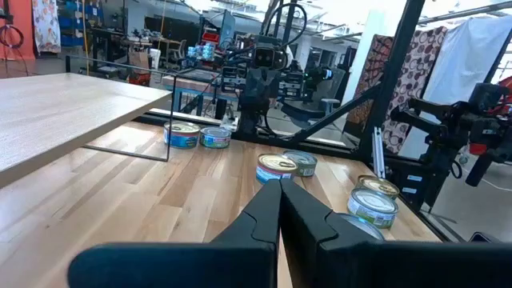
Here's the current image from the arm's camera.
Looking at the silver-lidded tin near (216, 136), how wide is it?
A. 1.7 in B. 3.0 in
B. 3.0 in
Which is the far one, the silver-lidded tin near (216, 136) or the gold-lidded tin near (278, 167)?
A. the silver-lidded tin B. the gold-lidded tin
A. the silver-lidded tin
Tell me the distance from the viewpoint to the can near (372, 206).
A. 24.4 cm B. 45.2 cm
B. 45.2 cm
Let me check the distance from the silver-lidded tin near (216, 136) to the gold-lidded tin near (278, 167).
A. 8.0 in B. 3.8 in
A. 8.0 in
